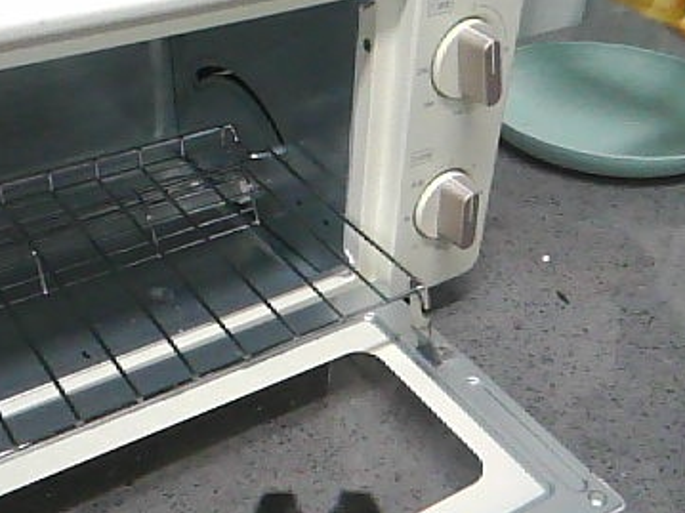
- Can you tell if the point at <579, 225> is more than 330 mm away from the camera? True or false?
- True.
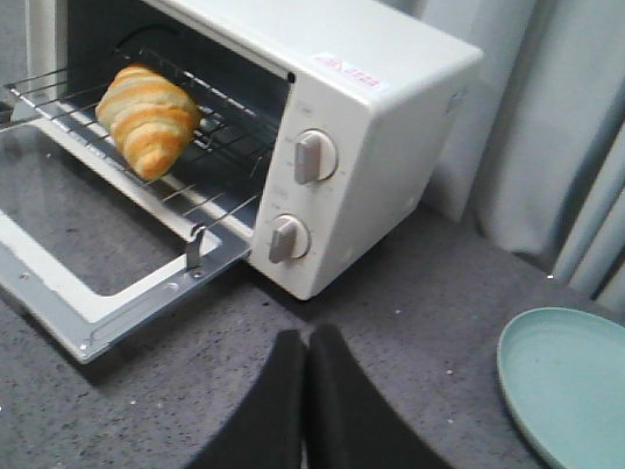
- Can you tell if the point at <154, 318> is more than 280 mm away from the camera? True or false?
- True.
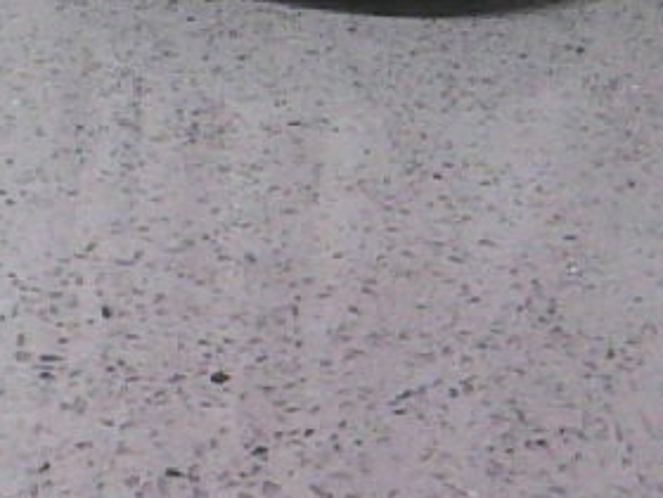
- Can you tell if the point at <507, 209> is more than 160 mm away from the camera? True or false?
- True.
